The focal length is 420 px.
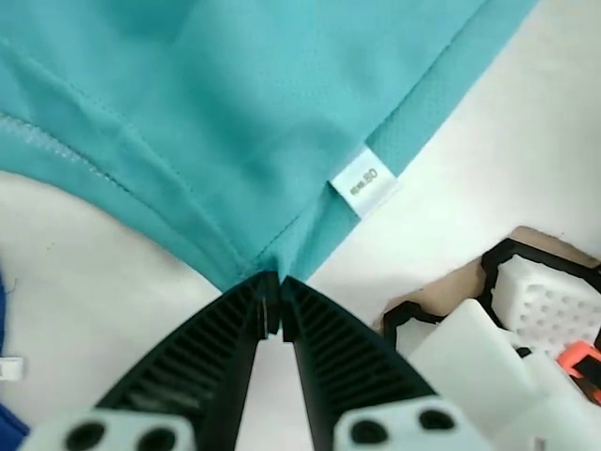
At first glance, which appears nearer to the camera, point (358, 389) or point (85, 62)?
point (358, 389)

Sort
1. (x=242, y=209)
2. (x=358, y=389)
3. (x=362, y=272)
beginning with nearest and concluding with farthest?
(x=358, y=389), (x=242, y=209), (x=362, y=272)

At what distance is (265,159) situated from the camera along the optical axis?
14.5 cm

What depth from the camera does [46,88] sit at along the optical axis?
0.124m

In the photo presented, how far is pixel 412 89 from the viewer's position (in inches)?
5.68

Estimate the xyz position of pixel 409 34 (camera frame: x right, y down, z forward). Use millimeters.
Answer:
(35, -61, 135)

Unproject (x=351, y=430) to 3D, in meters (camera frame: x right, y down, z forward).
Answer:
(0.009, 0.035, 0.073)

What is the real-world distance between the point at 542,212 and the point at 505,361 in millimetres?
71

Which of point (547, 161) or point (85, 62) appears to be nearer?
point (85, 62)

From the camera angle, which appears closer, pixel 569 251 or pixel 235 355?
pixel 235 355

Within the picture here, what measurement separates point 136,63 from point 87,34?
14 millimetres

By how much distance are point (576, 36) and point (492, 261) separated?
9.6 cm

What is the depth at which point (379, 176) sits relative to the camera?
153 mm

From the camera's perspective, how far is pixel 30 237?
0.495ft

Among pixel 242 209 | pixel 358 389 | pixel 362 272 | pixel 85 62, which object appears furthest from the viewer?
pixel 362 272

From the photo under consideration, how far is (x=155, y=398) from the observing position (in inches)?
3.22

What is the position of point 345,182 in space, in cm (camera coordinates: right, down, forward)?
(1.6, -1.5, 15.2)

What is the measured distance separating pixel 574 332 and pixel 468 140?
0.386 ft

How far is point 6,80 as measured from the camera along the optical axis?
0.122 meters

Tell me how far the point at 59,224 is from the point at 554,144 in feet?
0.621

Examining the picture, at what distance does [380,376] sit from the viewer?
8.7 centimetres

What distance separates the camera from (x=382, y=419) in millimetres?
75

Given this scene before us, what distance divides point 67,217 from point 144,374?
8.7 cm
